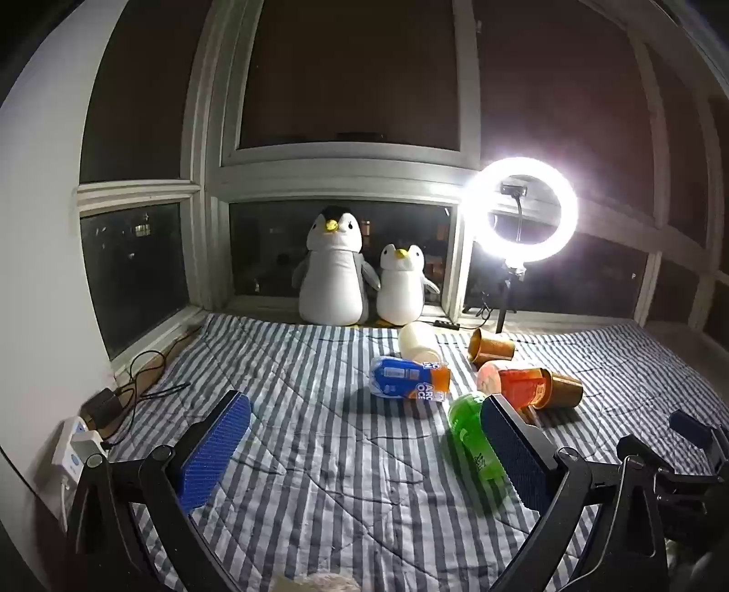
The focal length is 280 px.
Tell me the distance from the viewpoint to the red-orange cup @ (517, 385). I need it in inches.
Roughly 14.8 inches.
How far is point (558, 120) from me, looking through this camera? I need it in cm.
Point (558, 120) sits about 55.4 centimetres away.
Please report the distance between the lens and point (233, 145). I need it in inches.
About 24.3 inches from the camera.
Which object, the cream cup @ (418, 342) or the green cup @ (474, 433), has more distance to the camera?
The farther one is the cream cup.
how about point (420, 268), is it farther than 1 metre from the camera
no
